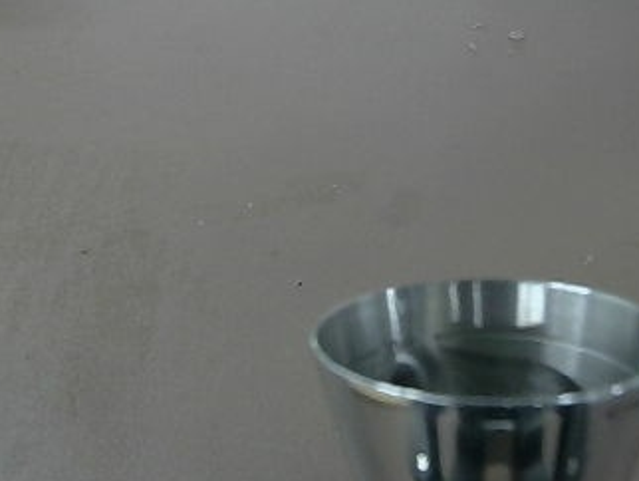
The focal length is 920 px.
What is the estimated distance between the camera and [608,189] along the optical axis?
1.191ft

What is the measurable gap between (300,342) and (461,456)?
0.752ft

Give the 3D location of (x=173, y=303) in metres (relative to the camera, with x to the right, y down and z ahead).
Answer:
(-0.054, 0.023, 0.356)

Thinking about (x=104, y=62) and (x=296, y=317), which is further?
(x=104, y=62)

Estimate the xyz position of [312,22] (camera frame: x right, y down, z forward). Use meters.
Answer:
(-0.004, -0.120, 0.506)

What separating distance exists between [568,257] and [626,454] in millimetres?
236

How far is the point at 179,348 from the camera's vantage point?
338 mm

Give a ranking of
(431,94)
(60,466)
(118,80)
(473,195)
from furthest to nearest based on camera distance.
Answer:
(118,80), (431,94), (473,195), (60,466)

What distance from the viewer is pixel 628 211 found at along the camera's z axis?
35.1 centimetres

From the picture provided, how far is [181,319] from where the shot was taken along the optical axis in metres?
0.349

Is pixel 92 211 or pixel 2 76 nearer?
pixel 92 211

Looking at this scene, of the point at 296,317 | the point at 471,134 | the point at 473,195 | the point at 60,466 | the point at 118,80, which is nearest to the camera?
the point at 60,466

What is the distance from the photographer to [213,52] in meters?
0.497

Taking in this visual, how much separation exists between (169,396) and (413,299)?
0.200 metres

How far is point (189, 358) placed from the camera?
33.4 centimetres

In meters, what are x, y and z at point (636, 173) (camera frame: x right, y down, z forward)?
(0.130, -0.027, 0.368)

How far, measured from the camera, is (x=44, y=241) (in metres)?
0.397

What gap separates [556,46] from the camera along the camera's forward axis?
0.451 m

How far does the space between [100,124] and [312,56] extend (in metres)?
0.111

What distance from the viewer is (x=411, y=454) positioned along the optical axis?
0.104 m

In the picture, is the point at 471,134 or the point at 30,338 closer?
the point at 30,338

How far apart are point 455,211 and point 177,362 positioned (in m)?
0.122

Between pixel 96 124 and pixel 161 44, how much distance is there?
2.94 inches
